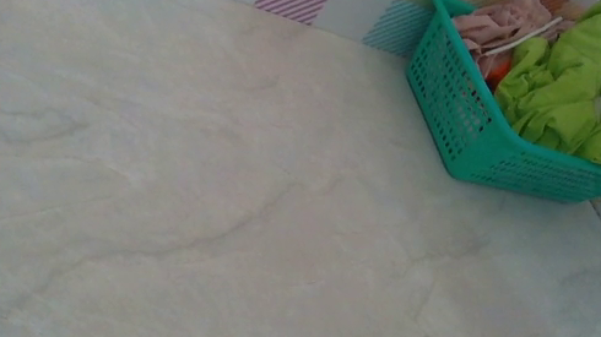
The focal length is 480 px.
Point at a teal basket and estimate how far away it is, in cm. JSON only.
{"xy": [481, 151], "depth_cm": 55.0}
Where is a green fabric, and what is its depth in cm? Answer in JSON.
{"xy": [552, 86], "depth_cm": 55.2}
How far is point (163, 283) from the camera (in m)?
0.345
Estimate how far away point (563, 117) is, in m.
0.545
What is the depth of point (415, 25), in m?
0.670
